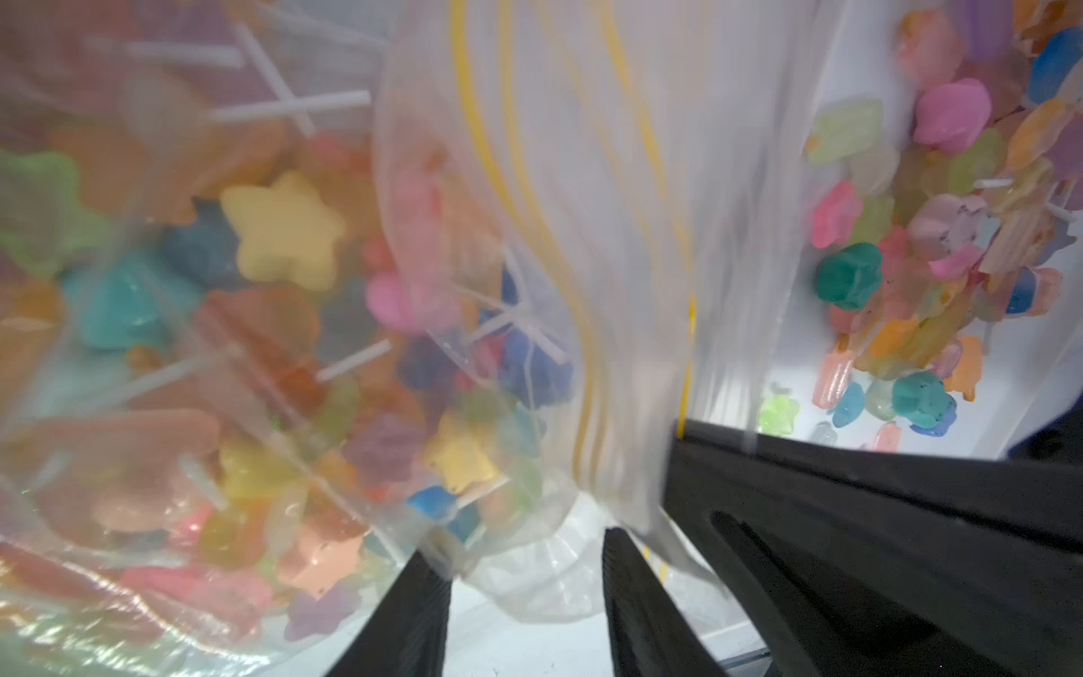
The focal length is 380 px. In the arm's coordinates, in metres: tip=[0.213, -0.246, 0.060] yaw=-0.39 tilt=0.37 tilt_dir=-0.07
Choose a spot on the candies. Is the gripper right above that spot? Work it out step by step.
Candies: at (281, 234)
Where the gripper would land: (502, 473)
Offset right in the image ~ -0.045 m
Offset up in the image ~ 0.071 m
Image right, in the arm's axes = (cos(yaw), sin(yaw)) = (cos(-0.39), sin(-0.39)) = (0.925, -0.380)
Image up, in the arm's axes = (-sin(yaw), cos(yaw)) = (0.380, 0.925)
Move = offset right * image right + offset up * image up = -0.045 * (0.925, -0.380) + 0.071 * (0.380, 0.925) = (-0.015, 0.083) m
Target = tip + move = (0.213, -0.246) + (-0.015, 0.083) = (0.198, -0.163) m
Distance to move = sqrt((-0.015)**2 + 0.083**2) = 0.084 m
Lined up (within 0.02 m)? 0.084 >= 0.02, so no
